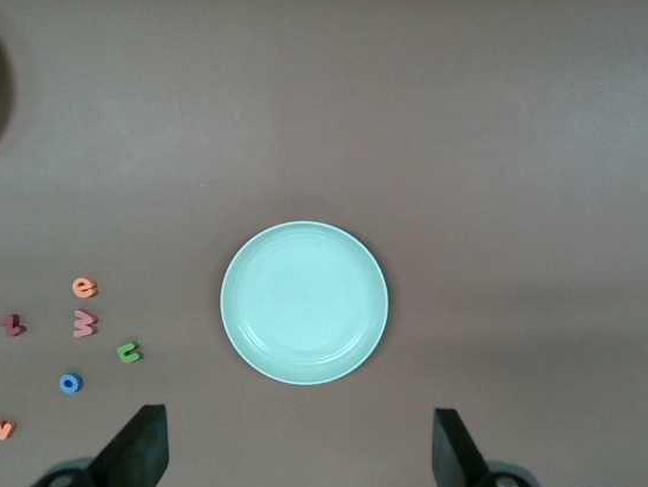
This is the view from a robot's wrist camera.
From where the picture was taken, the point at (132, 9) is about 21.1 inches away.
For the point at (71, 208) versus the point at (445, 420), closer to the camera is the point at (445, 420).
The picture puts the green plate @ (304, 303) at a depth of 21.8 inches.
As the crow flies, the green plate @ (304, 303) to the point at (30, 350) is 14.3 inches.
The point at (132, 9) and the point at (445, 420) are 22.8 inches apart.
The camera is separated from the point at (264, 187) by 21.6 inches.
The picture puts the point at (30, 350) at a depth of 23.1 inches.
